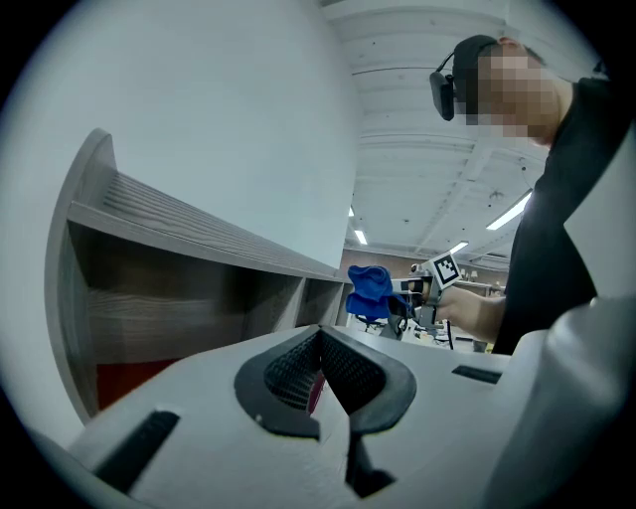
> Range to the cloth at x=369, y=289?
30 centimetres.
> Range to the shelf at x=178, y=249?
10 centimetres.
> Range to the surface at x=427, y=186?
204 centimetres.
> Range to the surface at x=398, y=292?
28 centimetres.
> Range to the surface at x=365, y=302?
30 centimetres.
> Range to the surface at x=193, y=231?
19 centimetres.
